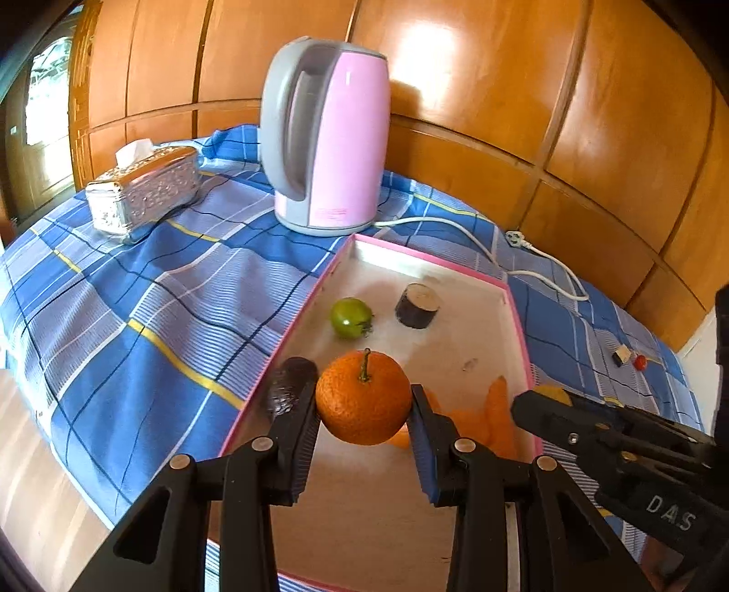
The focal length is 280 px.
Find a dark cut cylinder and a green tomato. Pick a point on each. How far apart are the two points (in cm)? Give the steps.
Dark cut cylinder: pixel (416, 306), depth ≈ 23.0 cm
Green tomato: pixel (349, 317), depth ≈ 20.5 cm
Difference in the image plane ≈ 5.5 cm
Depth difference = 23.0 - 20.5 = 2.5 cm
Total distance = √(difference in the image plane² + depth difference²) = √(5.5² + 2.5²) = 6.0 cm
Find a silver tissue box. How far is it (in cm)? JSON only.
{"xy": [143, 194], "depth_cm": 25.9}
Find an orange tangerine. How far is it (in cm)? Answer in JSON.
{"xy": [363, 397], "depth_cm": 9.3}
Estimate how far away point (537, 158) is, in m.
0.362
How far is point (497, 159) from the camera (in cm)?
39.1
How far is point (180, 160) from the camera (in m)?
0.299
